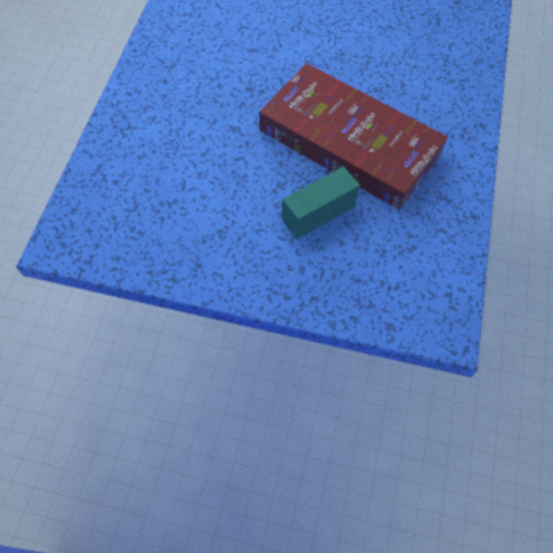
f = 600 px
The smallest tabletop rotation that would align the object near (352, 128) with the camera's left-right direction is 36 deg.
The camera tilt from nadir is 28 deg.
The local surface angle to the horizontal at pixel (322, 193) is 0 deg.
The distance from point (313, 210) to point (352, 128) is 6.3 inches.
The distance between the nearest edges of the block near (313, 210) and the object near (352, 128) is 0.7 inches.
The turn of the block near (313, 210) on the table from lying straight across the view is 33 deg.
